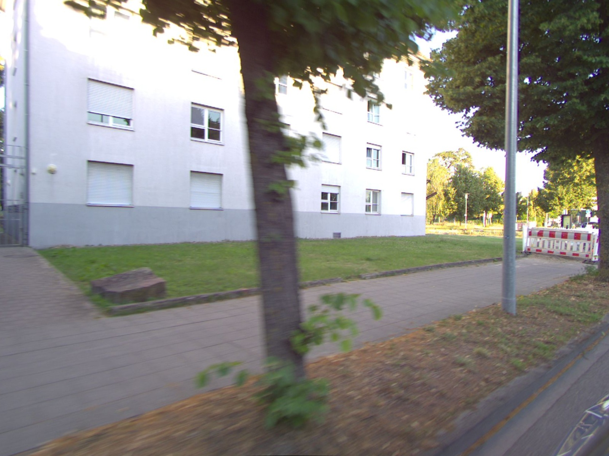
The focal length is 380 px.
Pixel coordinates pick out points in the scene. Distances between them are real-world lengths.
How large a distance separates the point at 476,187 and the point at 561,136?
2114 inches

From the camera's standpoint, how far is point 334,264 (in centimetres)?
984

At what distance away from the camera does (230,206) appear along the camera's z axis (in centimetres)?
1647

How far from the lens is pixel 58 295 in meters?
5.89

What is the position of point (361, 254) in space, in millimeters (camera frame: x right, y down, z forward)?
(1831, 815, 12368)

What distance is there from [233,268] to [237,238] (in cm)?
820

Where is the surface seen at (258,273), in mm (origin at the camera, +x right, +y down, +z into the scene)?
(-1000, 948, 8204)

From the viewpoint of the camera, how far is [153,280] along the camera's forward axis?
5.84 m

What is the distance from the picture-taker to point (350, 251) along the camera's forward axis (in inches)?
508

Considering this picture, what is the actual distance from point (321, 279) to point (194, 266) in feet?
10.3

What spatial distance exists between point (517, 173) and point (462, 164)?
58.6m

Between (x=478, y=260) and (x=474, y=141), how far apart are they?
4.35 metres

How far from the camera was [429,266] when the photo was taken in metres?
10.3

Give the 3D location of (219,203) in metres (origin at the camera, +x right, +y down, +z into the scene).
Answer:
(-3.67, -1.04, 16.20)

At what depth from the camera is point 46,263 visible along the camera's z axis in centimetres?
873

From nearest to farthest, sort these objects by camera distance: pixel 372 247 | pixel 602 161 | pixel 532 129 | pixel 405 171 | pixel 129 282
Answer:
pixel 129 282, pixel 602 161, pixel 532 129, pixel 372 247, pixel 405 171

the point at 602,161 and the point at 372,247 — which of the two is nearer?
the point at 602,161

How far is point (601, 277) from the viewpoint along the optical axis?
363 inches

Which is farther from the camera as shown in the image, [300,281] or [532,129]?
[532,129]

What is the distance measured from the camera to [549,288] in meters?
8.14

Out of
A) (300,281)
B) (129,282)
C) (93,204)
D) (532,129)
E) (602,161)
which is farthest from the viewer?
(93,204)

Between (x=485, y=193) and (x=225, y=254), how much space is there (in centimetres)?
5709
